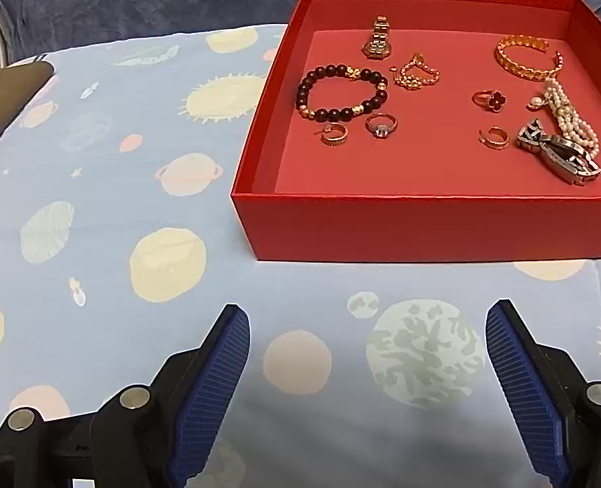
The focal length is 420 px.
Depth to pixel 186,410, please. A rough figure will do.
Approx. 0.08 m.

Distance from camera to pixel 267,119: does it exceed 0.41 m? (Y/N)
N.

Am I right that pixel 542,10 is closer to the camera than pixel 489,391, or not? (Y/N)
N.

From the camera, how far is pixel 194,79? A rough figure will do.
Approx. 0.32 m.

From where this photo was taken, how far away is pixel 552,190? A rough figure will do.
Approx. 0.21 m.

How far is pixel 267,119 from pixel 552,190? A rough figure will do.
Approx. 0.17 m.

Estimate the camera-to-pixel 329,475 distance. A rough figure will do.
Approx. 0.15 m.

